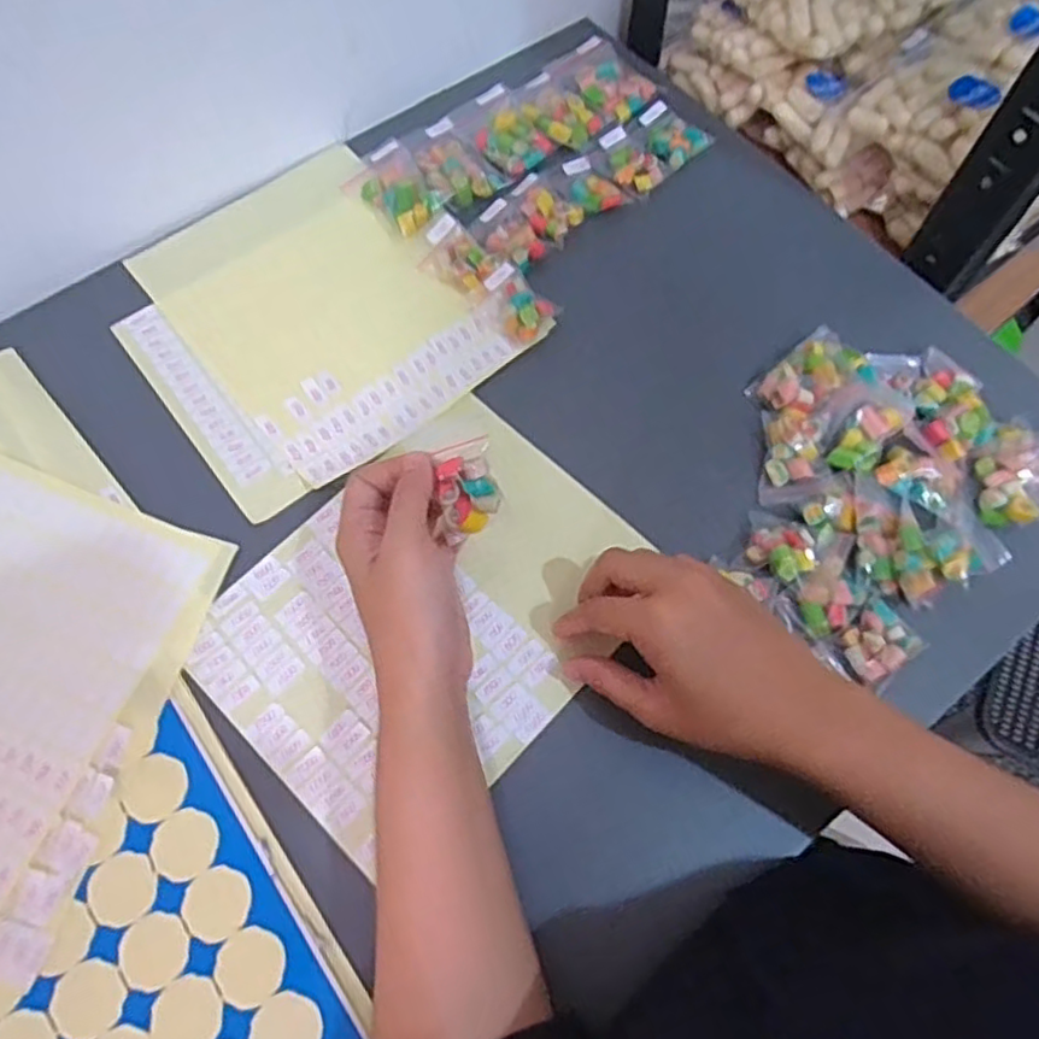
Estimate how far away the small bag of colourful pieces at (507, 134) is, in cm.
49.8
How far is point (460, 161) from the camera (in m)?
0.486
